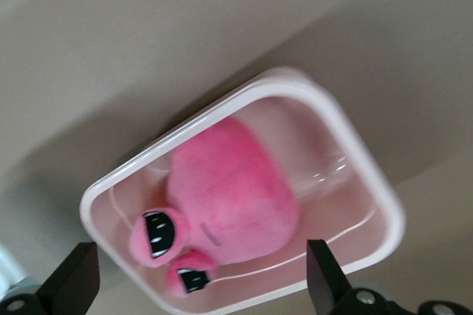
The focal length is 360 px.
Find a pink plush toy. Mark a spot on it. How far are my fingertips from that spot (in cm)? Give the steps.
Where the fingertips would meet: at (203, 247), depth ~ 16.4 cm
Pink plush toy: at (231, 212), depth ~ 38.2 cm
Forward = object depth - fingertip depth = 38.2 - 16.4 = 21.8 cm
Right of the fingertips ~ 1.6 cm
Down from the fingertips ~ 4.2 cm
Straight-line distance = sqrt(forward**2 + right**2 + down**2) = sqrt(21.8**2 + 1.6**2 + 4.2**2) = 22.3 cm
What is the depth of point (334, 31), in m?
0.417
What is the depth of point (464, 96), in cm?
42.2
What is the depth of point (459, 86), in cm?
41.8
